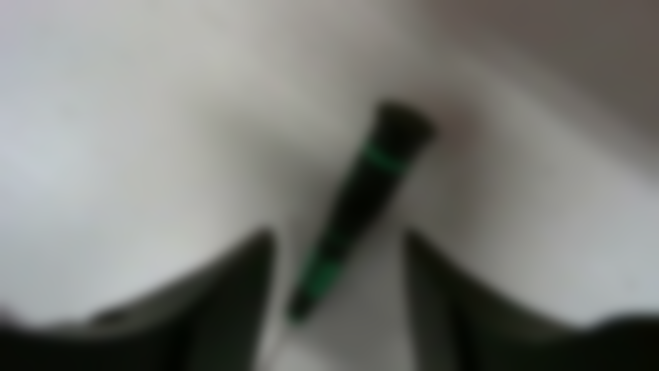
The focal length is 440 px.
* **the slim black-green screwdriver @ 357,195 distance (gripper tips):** 20 mm
